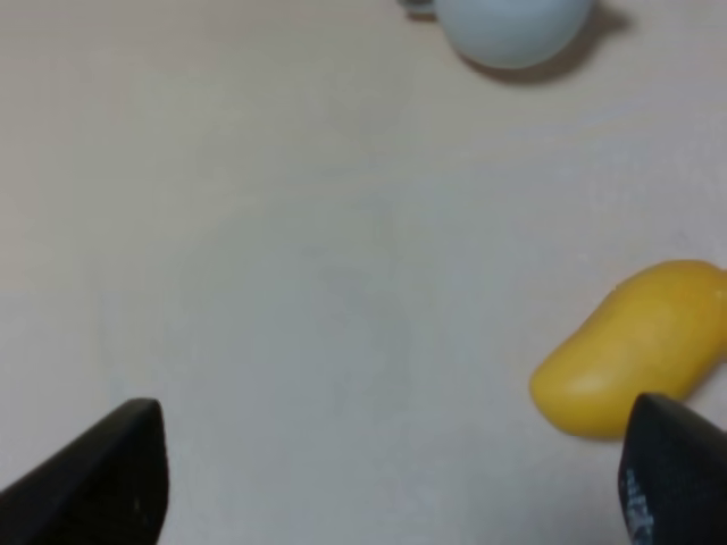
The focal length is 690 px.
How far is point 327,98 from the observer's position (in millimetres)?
416

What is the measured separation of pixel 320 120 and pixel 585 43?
165 mm

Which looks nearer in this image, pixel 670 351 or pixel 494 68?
pixel 670 351

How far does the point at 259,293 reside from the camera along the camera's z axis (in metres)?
0.40

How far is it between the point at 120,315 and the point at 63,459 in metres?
0.32

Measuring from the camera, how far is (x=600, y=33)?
41.8 centimetres

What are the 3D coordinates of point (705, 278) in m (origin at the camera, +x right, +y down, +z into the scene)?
(0.170, 0.005, 0.345)

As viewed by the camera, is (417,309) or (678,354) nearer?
(678,354)

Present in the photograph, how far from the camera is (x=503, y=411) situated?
1.251 ft

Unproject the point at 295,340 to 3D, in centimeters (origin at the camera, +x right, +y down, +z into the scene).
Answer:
(-3.8, 4.1, 39.1)

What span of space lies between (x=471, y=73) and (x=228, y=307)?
0.20m

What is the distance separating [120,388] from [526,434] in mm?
226

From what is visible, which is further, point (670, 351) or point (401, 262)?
point (401, 262)

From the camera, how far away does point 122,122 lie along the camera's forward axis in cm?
41.6

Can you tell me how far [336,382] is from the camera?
0.39 metres

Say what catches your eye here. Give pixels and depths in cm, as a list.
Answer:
- teapot [511, 23]: 36.5 cm
- mango [631, 358]: 33.4 cm

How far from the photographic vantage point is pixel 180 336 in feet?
1.29

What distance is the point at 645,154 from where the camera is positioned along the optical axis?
404 millimetres
